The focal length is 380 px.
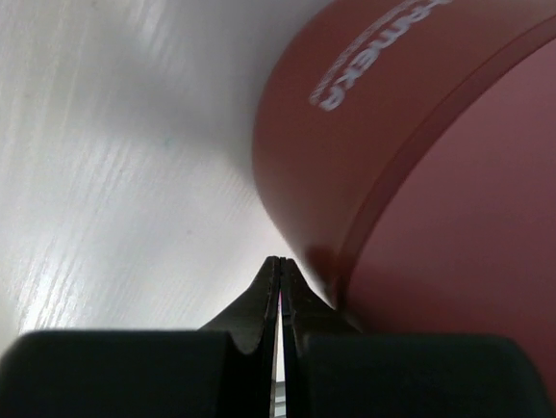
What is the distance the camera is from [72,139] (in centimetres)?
15.0

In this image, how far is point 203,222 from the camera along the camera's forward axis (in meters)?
0.203

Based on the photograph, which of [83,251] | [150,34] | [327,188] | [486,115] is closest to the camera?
[486,115]

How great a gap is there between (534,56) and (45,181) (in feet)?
0.559

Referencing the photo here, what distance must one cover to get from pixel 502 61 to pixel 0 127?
160 millimetres

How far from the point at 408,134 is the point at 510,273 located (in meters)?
0.042

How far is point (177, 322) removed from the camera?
0.242m

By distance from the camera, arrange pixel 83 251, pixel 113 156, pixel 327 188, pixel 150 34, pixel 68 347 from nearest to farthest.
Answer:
1. pixel 68 347
2. pixel 327 188
3. pixel 150 34
4. pixel 113 156
5. pixel 83 251

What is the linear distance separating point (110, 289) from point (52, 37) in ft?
0.412

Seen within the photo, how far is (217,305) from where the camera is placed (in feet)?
0.818

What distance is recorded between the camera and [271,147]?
0.161 metres

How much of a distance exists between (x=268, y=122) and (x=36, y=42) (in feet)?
0.284

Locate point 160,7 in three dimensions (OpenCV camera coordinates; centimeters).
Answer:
(-4.2, -7.3, 13.7)

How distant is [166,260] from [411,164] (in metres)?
0.153

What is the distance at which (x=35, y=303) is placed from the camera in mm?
186

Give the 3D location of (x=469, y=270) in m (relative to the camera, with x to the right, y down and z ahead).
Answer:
(0.047, 0.015, 0.090)

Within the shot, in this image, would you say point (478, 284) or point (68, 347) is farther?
point (478, 284)

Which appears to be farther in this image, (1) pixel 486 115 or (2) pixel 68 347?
(1) pixel 486 115

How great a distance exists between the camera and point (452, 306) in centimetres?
9.2

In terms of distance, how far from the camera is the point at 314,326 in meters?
0.079

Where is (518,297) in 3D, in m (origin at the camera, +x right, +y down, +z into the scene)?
(0.058, 0.021, 0.087)

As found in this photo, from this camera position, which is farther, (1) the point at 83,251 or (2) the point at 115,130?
(1) the point at 83,251

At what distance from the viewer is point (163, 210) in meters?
0.187
